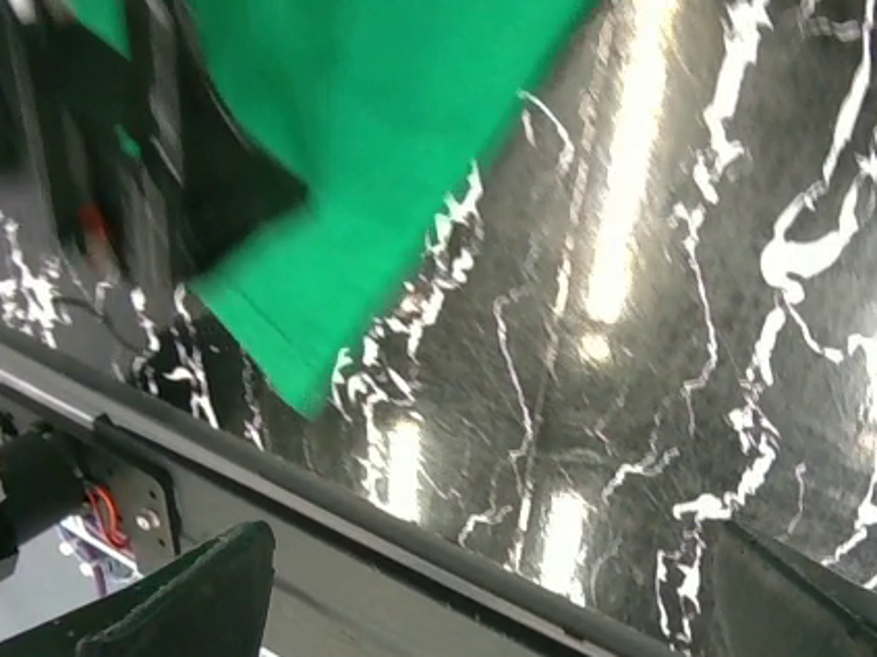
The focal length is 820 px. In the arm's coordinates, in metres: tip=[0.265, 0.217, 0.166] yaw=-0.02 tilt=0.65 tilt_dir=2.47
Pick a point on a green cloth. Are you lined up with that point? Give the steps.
Green cloth: at (374, 50)
Going straight down, the gripper lands at: (738, 295)
Offset right in the picture: about -0.136 m
Offset up in the picture: about 0.071 m
Picture right, in the arm's axes = (cos(yaw), sin(yaw)) = (cos(-0.02), sin(-0.02)) = (1.000, -0.020)
Picture up, in the arm's axes = (-sin(yaw), cos(yaw)) = (0.020, 1.000)
Move = offset right * picture right + offset up * picture up = -0.136 * (1.000, -0.020) + 0.071 * (0.020, 1.000) = (-0.135, 0.074) m
Target = tip + move = (0.265, 0.217) + (-0.135, 0.074) = (0.130, 0.291) m
Length of the move = sqrt((-0.135)^2 + 0.074^2) = 0.154 m
Lined up (within 0.02 m)? 0.154 >= 0.02, so no
